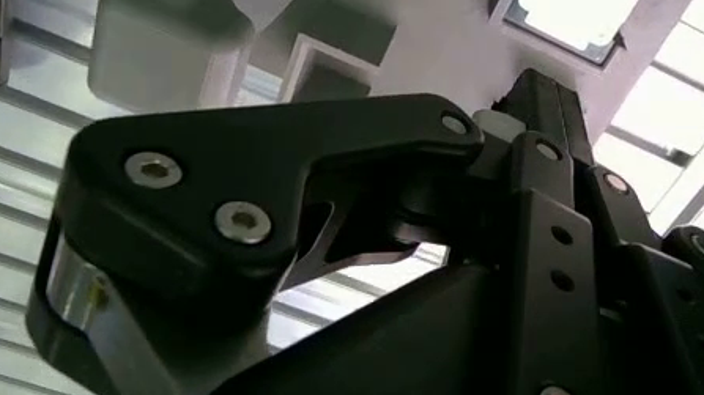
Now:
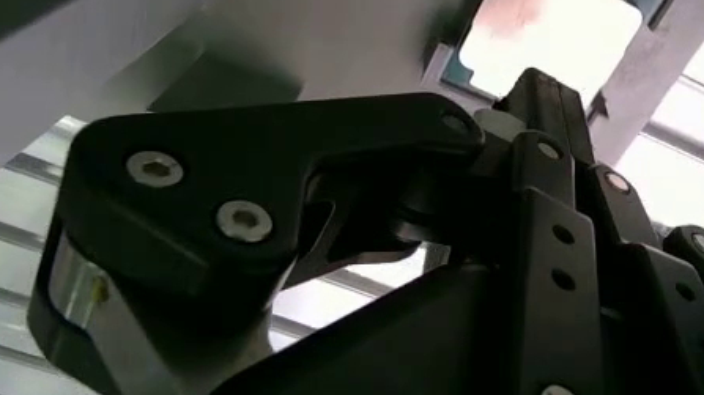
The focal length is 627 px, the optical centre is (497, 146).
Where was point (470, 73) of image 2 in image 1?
[525, 13]
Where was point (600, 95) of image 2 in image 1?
[619, 33]
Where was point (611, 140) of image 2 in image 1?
[627, 70]
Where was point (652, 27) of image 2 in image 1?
out of view
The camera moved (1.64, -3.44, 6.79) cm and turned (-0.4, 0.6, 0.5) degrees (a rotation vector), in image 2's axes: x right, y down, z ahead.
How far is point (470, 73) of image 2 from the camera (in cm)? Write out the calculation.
Match in image 1: (525, 13)
Lens distortion: small
Corrected for the turn = (525, 13) rotated by (0.4, -0.6, -0.5) degrees = (517, 8)
Parallax in y = 8 - 73 = -65 px
Pixels from centre = 8 - 146 = -138 px
Depth = (focal length * move down - pixels from centre * move ahead) / parallax = (627 * (-3.44) - (-138) * 6.79) / (-65) = (-2156.88 - (-937.02)) / (-65) = -1219.86 / (-65) = 18.8 cm
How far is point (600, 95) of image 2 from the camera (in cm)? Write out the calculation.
Match in image 1: (619, 33)
Lens distortion: small
Corrected for the turn = (619, 33) rotated by (0.4, -0.6, -0.5) degrees = (611, 28)
Parallax in y = 28 - 95 = -67 px
Pixels from centre = 28 - 146 = -118 px
Depth = (focal length * move down - pixels from centre * move ahead) / parallax = (627 * (-3.44) - (-118) * 6.79) / (-67) = (-2156.88 - (-801.22)) / (-67) = -1355.66 / (-67) = 20.2 cm
